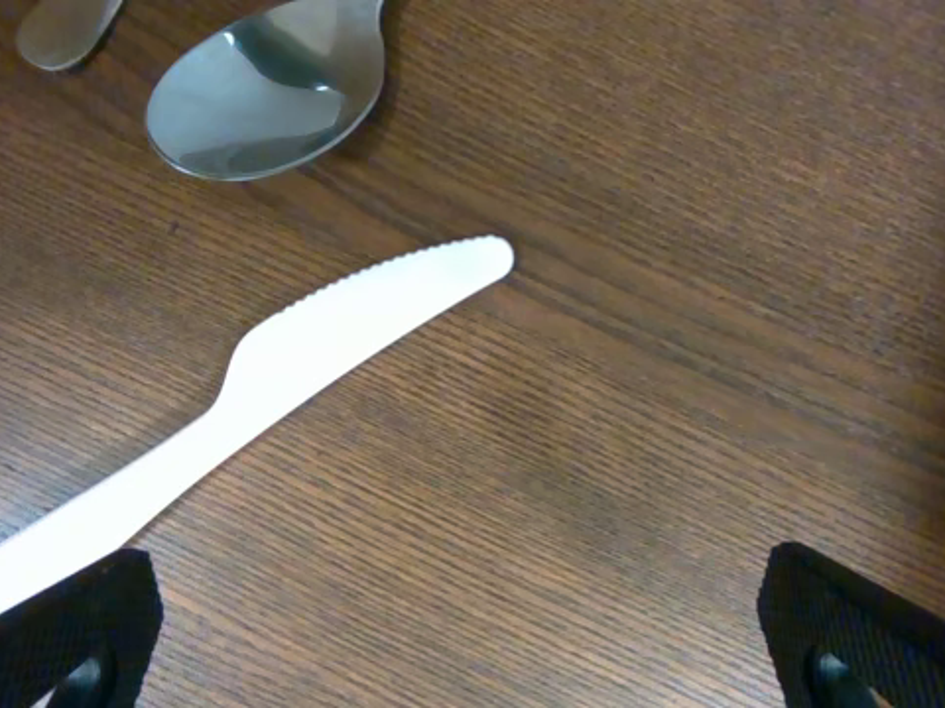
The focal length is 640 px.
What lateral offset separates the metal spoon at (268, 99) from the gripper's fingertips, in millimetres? 46 mm left
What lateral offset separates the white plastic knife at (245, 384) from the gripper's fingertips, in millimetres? 55 mm left
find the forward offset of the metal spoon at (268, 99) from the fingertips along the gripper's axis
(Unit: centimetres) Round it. 9 cm
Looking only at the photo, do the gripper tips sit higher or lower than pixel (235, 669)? higher
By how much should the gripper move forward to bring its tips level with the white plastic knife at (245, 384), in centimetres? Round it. 7 cm
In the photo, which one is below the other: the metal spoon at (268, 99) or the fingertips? the fingertips
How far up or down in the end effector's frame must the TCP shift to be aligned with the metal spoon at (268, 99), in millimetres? 60 mm up
